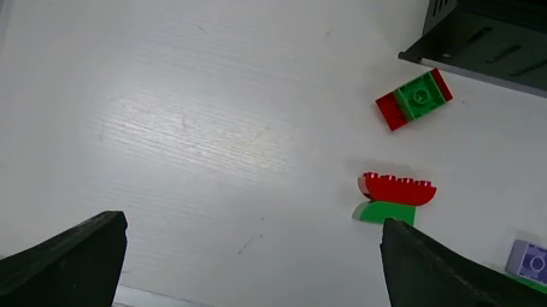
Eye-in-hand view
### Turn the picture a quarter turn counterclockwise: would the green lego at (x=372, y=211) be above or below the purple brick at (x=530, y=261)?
Below

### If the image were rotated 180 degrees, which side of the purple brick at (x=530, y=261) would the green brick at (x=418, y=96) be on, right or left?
Right

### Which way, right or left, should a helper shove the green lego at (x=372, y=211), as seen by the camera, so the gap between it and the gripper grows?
Right

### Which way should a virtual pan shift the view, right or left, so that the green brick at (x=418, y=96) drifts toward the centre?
Right

